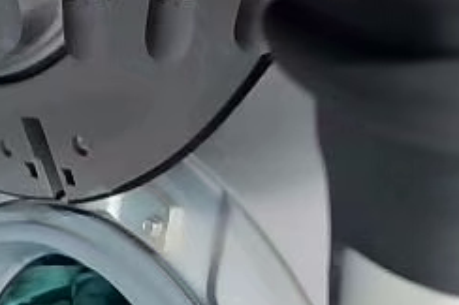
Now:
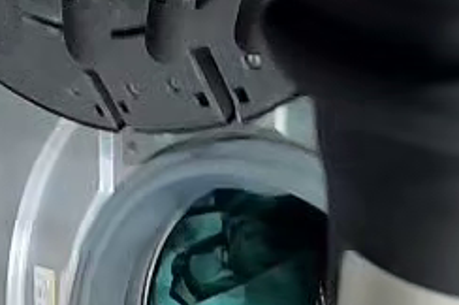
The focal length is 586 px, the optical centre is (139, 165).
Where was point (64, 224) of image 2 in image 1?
out of view
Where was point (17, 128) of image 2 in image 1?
out of view
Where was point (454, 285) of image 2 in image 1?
on the gripper
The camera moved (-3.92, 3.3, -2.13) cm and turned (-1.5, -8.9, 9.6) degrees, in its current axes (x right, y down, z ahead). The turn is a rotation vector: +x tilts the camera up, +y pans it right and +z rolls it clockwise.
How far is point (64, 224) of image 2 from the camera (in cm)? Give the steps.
Same point in image 1: out of view, so can't triangulate
Depth ≈ 49.2 cm
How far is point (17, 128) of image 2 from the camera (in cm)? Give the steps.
Same point in image 1: out of view, so can't triangulate
Depth ≈ 51.9 cm
